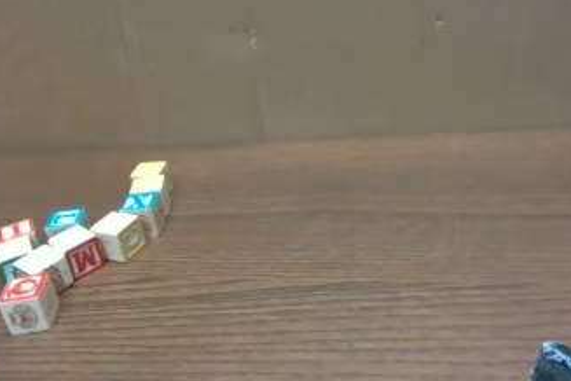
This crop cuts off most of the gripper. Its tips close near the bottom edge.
What's the remaining forward stroke to the cube at 30,299?
A) 5.1 inches
B) 9.8 inches
Answer: B) 9.8 inches
Q: lateral offset of the cube at 30,299 from the end effector's fingertips.
A) left: 6.2 inches
B) right: 6.2 inches
Answer: A) left: 6.2 inches
